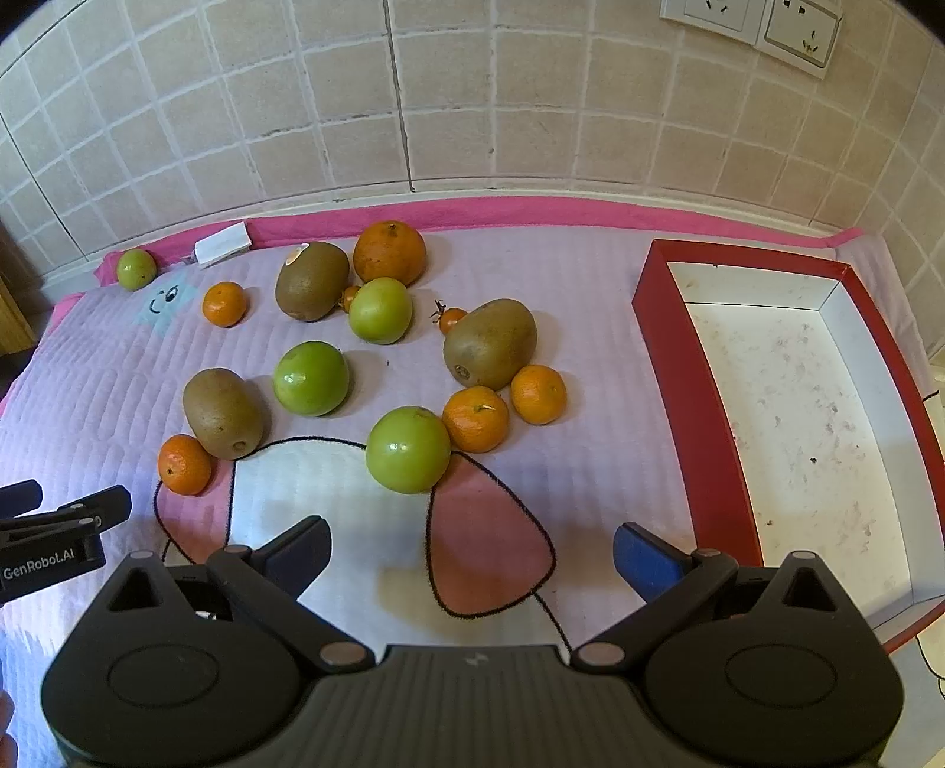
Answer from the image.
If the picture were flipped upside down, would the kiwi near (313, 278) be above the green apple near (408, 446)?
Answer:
no
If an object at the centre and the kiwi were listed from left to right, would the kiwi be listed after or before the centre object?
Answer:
before
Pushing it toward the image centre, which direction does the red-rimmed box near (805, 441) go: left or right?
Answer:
left
